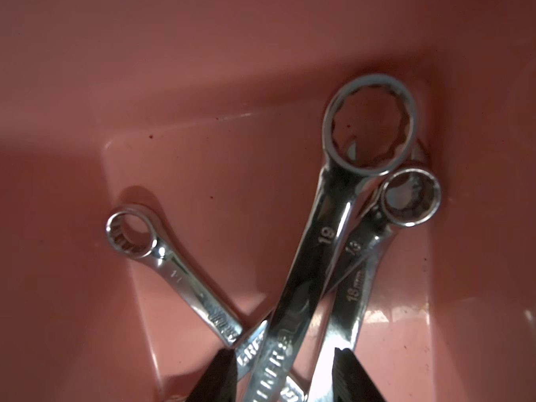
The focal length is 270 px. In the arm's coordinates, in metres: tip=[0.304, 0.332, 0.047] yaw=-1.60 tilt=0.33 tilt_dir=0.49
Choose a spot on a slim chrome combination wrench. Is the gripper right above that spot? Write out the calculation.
Slim chrome combination wrench: at (342, 180)
Spot straight below the gripper: (292, 339)
Offset right in the picture ≈ 0.016 m
Offset up in the picture ≈ 0.061 m
Picture right, in the arm's axes = (cos(yaw), sin(yaw)) = (cos(-1.60), sin(-1.60)) = (-0.029, -1.000)
Picture up, in the arm's axes = (-sin(yaw), cos(yaw)) = (1.000, -0.029)
Move = offset right × picture right + offset up × picture up = 0.016 × (-0.029, -1.000) + 0.061 × (1.000, -0.029) = (0.061, -0.018) m
New position = tip + move = (0.304, 0.332) + (0.061, -0.018) = (0.365, 0.314) m
Distance to move = √(0.061² + (-0.018)²) = 0.064 m
Lined up (within 0.02 m)? 0.064 ≥ 0.02, so no
